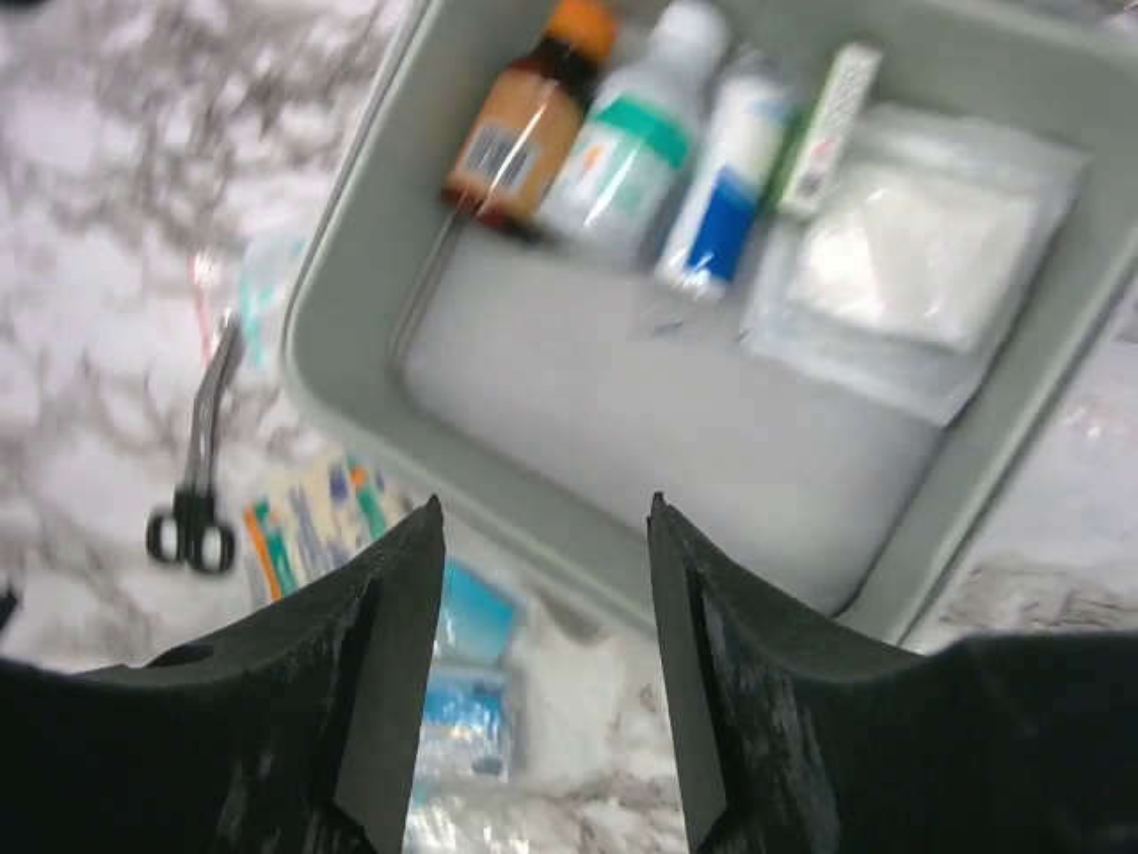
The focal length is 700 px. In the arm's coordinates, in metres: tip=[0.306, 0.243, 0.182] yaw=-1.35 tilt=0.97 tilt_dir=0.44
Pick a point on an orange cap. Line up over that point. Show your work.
Orange cap: pixel (582, 25)
Spot straight below the gripper: (674, 496)
Offset right in the image ≈ -0.025 m
Offset up in the image ≈ 0.190 m
Image right, in the arm's axes = (cos(yaw), sin(yaw)) = (cos(-1.35), sin(-1.35)) = (0.219, -0.976)
Image up, in the arm's axes = (-sin(yaw), cos(yaw)) = (0.976, 0.219)
Move = offset right × image right + offset up × image up = -0.025 × (0.219, -0.976) + 0.190 × (0.976, 0.219) = (0.180, 0.066) m
Goal = tip + move = (0.306, 0.243) + (0.180, 0.066) = (0.486, 0.309) m
Distance to move = √(0.180² + 0.066²) = 0.192 m
Lined up before moving (within 0.02 m)? 0.192 ≥ 0.02, so no
